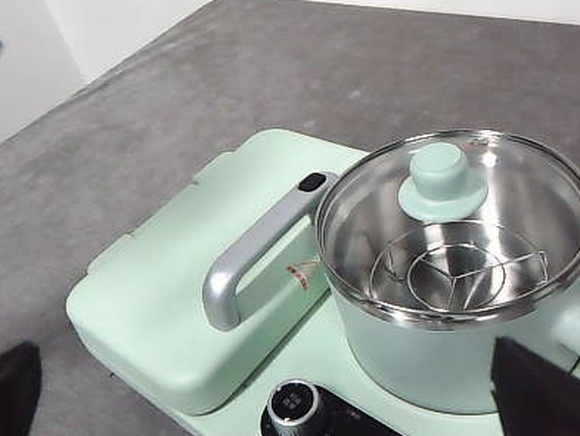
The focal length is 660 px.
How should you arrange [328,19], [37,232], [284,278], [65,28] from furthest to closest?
[65,28], [328,19], [37,232], [284,278]

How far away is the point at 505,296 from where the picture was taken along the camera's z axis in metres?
0.39

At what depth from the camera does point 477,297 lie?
1.266 feet

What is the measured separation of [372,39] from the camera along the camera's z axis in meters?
0.87

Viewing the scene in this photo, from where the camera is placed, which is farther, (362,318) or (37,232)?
(37,232)

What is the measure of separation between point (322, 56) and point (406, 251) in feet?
1.70

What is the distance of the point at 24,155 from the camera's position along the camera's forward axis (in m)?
0.87

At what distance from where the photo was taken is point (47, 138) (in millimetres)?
889

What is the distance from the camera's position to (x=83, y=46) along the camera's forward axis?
1.55 m

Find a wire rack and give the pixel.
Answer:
(453, 272)

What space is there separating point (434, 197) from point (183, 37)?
2.515 ft

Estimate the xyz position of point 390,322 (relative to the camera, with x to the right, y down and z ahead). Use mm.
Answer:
(53, 55, 355)

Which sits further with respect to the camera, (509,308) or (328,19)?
(328,19)

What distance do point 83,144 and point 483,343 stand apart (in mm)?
645

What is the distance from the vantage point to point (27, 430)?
0.12 metres

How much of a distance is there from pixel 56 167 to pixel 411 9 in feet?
1.69

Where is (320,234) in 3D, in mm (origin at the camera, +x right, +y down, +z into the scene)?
(18, 10, 395)

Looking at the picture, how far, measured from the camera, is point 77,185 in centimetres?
78.4
